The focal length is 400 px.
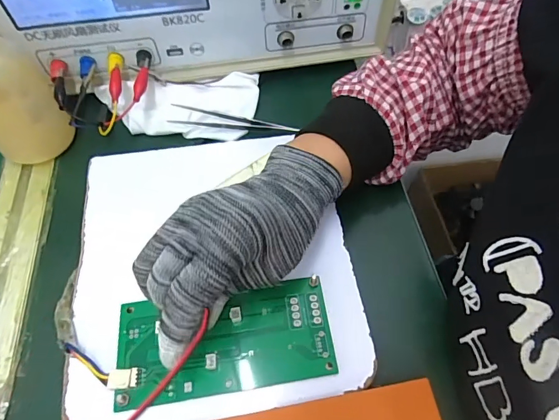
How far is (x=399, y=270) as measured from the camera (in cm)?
36.6

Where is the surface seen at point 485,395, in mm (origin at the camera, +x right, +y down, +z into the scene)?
(113, 102, 221)

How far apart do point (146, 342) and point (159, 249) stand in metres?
0.07

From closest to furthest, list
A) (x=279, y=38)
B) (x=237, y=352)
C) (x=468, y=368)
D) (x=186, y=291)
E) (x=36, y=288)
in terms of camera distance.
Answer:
(x=186, y=291)
(x=468, y=368)
(x=237, y=352)
(x=36, y=288)
(x=279, y=38)

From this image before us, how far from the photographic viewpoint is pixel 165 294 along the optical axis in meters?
0.22

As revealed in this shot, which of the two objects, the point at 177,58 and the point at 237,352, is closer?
the point at 237,352

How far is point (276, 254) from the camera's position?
23.7cm

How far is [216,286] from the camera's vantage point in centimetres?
21.4

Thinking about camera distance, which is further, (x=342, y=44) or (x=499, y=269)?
(x=342, y=44)

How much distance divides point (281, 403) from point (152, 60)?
31.2cm

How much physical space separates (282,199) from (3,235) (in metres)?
0.24

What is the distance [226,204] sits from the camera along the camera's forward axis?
223 mm

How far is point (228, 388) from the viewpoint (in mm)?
252

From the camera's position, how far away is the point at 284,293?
0.919 ft

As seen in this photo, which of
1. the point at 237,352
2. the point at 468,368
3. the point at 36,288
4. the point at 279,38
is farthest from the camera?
the point at 279,38

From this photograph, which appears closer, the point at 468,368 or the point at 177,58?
the point at 468,368

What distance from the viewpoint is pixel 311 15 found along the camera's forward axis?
0.37 m

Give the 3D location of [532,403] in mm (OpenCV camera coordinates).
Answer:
(119, 90, 187)

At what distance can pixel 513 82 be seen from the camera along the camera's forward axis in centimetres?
26.9

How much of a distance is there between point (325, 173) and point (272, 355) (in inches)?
4.81

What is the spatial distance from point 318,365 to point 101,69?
0.32 meters

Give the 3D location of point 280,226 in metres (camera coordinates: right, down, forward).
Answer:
(0.001, 0.010, 0.235)

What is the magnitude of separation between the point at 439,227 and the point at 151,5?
0.69 meters
